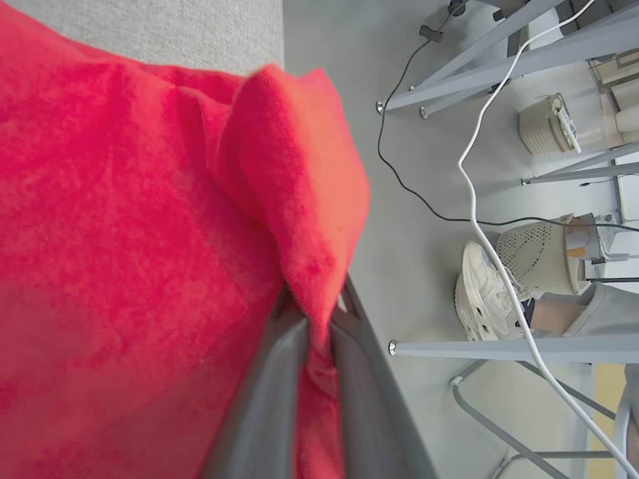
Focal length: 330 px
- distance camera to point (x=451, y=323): 110.5 cm
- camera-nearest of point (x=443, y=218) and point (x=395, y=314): point (x=395, y=314)
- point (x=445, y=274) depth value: 111.4 cm
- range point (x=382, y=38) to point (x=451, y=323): 95.8 cm
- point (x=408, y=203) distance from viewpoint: 102.1 cm
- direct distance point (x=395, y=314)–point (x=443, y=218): 40.2 cm
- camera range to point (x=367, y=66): 101.1 cm
